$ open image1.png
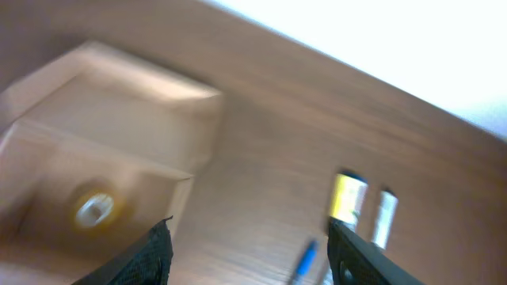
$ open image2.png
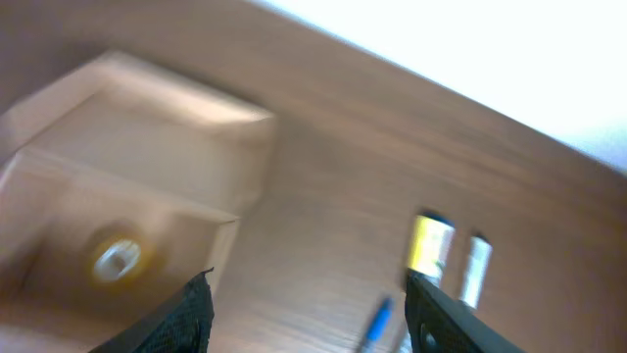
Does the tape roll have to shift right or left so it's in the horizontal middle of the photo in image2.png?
Right.

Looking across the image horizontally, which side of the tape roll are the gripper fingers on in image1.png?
Right.

